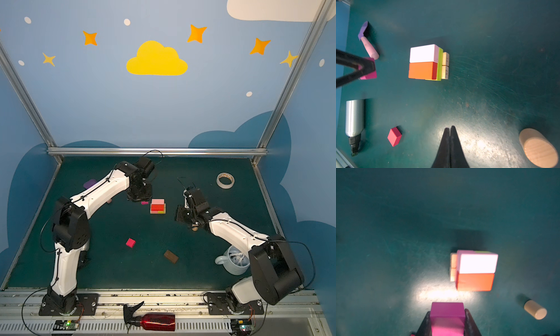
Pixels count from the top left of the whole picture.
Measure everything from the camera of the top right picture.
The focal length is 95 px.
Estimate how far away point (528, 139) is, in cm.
11.4
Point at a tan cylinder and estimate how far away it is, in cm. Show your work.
Position in the image: (538, 148)
Edges: (528, 158), (547, 139)
Apparent size = √((547 − 528)² + (158 − 139)²) = 27 px
True size ≈ 2.9 cm
Distance = focal length × true size / apparent size = 95 × 2.9 / 27 = 10.2 cm
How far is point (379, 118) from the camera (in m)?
0.311
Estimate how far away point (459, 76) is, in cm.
19.0
